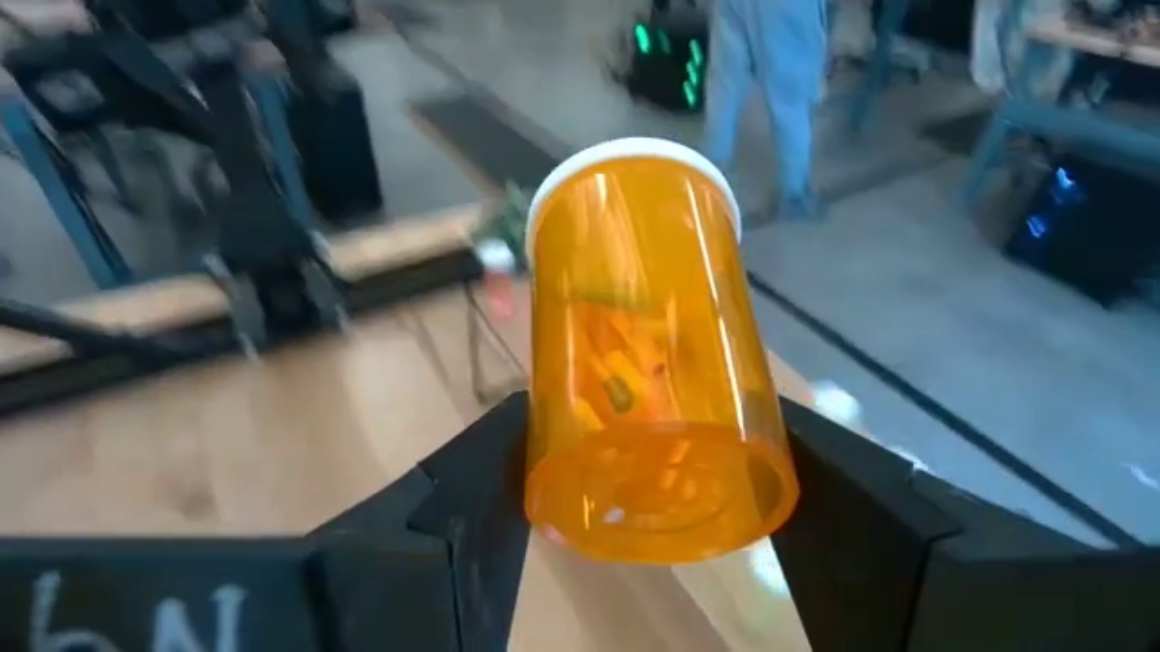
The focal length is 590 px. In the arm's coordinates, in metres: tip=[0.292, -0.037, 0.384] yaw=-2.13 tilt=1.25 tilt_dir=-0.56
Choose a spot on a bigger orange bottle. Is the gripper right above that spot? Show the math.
Bigger orange bottle: at (651, 345)
Where the gripper would land: (636, 420)
Offset right in the picture: about -0.001 m
Offset up in the picture: about -0.006 m (as if seen from straight overhead; perspective puts the point's pixel above the landing spot)
Picture right, in the arm's axes = (cos(yaw), sin(yaw)) = (cos(-2.13), sin(-2.13)) = (-0.531, -0.848)
Picture up, in the arm's axes = (-sin(yaw), cos(yaw)) = (0.848, -0.531)
Move = offset right * picture right + offset up * picture up = -0.001 * (-0.531, -0.848) + (-0.006) * (0.848, -0.531) = (-0.005, 0.004) m
Target = tip + move = (0.292, -0.037) + (-0.005, 0.004) = (0.287, -0.033) m
Length of the move = sqrt((-0.005)^2 + 0.004^2) = 0.006 m
Lined up (within 0.02 m)? 0.006 < 0.02, so yes
